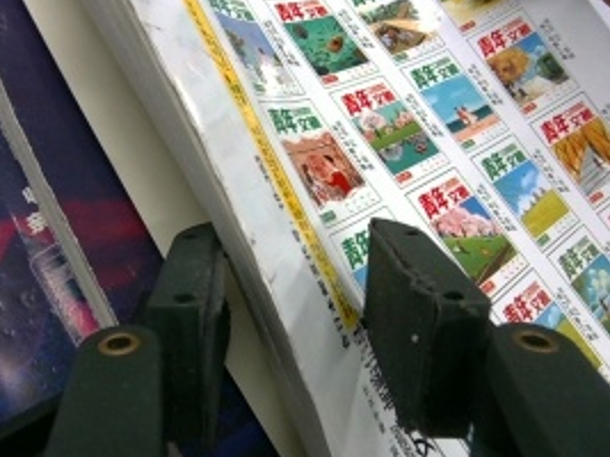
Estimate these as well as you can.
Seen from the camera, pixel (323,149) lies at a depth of 148 millimetres.
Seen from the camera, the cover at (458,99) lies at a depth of 190 millimetres.
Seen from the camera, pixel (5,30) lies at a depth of 122 millimetres.
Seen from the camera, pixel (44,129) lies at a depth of 118 millimetres.
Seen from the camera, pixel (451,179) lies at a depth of 173 millimetres.
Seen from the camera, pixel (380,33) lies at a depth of 180 millimetres.
